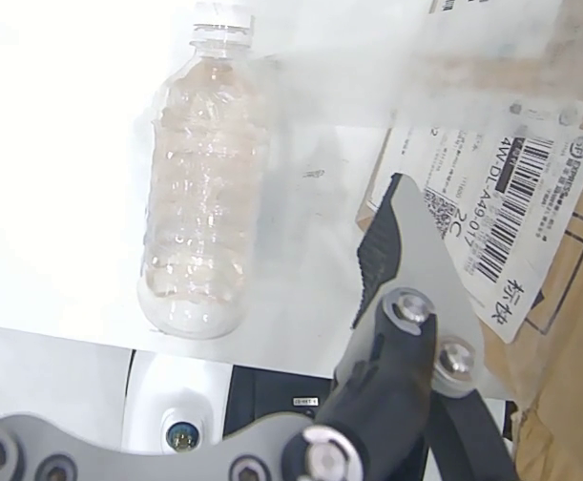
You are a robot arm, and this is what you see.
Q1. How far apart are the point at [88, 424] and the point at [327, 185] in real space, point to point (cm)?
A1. Best guess: 105 centimetres.

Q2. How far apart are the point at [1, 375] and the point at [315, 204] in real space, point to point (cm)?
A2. Best guess: 104 centimetres.

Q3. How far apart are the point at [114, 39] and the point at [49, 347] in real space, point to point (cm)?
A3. Best guess: 96 centimetres.

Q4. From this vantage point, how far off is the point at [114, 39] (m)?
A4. Estimated at 0.24 metres.

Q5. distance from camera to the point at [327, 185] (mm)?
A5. About 304 millimetres from the camera.

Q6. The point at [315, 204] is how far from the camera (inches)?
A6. Estimated at 12 inches.

